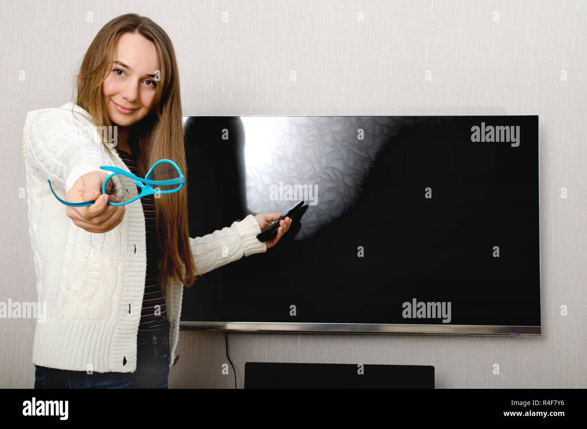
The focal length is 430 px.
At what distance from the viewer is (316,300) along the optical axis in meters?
1.59

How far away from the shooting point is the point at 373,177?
1.61m

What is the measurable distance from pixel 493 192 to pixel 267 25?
1089mm

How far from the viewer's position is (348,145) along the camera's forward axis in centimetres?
162

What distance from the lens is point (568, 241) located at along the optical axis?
5.40 feet

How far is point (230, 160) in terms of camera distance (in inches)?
63.9

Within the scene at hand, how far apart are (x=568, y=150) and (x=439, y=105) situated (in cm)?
52

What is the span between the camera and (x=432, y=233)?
1582mm

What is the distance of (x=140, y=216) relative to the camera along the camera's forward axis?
0.98 m

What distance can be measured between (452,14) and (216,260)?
134 cm

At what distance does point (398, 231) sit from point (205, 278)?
0.73m

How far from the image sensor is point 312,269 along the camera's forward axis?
1593 millimetres

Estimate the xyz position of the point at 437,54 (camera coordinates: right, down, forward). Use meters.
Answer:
(0.57, -0.63, 1.71)

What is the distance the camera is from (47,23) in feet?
5.75

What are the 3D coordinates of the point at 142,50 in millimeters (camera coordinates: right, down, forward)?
(-351, -381, 1002)

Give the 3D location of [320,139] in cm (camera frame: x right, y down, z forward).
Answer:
(10, -28, 162)

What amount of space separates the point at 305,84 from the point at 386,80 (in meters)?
0.32
